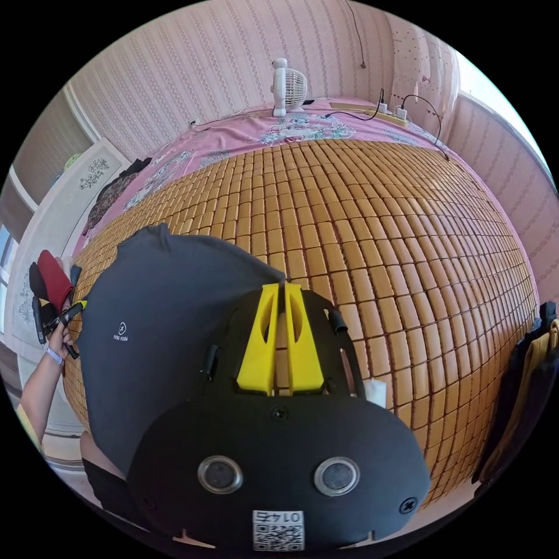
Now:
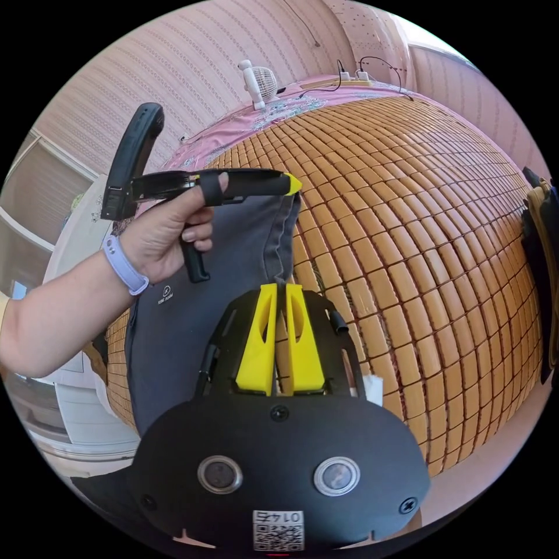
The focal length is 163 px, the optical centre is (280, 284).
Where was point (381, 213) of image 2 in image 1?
[373, 347]
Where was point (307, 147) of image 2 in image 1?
[316, 197]
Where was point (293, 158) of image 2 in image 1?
[294, 208]
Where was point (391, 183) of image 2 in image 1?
[402, 298]
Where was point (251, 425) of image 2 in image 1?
on the gripper
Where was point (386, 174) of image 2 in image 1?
[400, 282]
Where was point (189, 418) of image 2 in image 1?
on the gripper
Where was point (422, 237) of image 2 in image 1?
[405, 384]
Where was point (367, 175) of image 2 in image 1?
[378, 277]
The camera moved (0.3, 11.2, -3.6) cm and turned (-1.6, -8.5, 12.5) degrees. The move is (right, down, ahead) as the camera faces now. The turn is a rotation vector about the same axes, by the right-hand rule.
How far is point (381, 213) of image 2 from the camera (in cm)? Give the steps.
Same point in image 1: (373, 347)
Lens distortion: too large to triangulate
Depth ≈ 15.5 cm
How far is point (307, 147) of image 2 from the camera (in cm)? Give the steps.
Same point in image 1: (316, 197)
Lens distortion: too large to triangulate
Depth ≈ 24.4 cm
